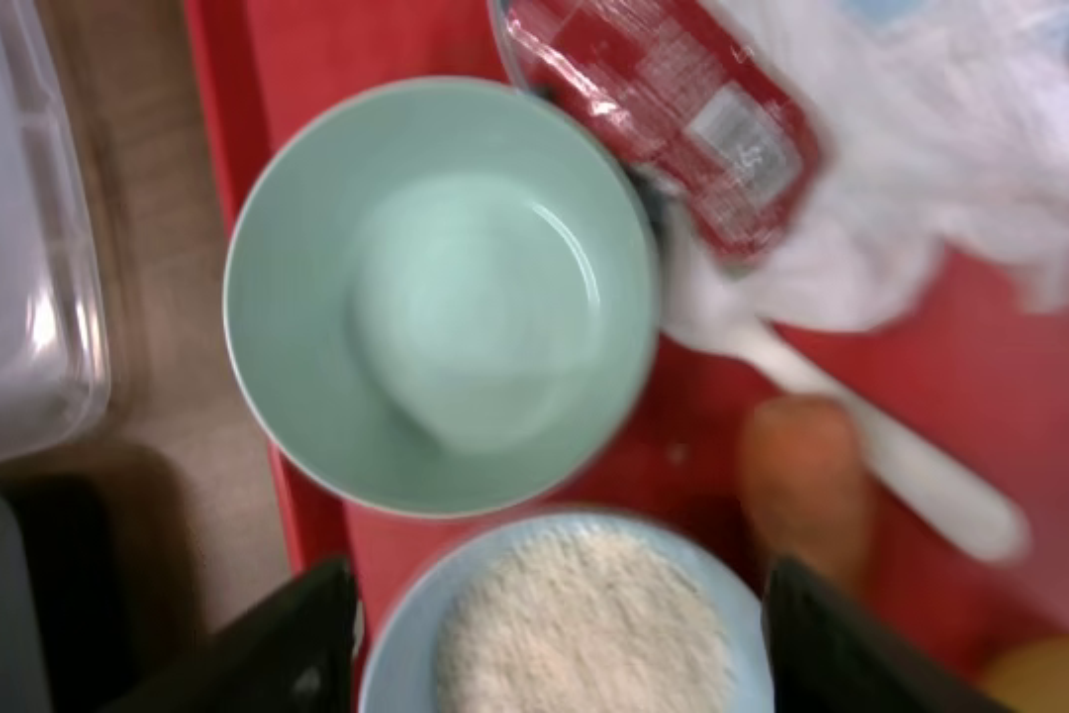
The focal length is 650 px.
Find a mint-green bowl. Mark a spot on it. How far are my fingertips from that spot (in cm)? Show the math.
Where the fingertips would meet: at (558, 586), depth ~ 9.5 cm
Mint-green bowl: at (442, 266), depth ~ 21.7 cm
Forward = object depth - fingertip depth = 21.7 - 9.5 = 12.2 cm
Right of the fingertips ~ -4.0 cm
Down from the fingertips ~ -6.5 cm
Distance = sqrt(forward**2 + right**2 + down**2) = sqrt(12.2**2 + (-4.0)**2 + (-6.5)**2) = 14.4 cm
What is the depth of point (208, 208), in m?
0.228
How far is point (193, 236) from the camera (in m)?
0.228
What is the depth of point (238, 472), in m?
0.224
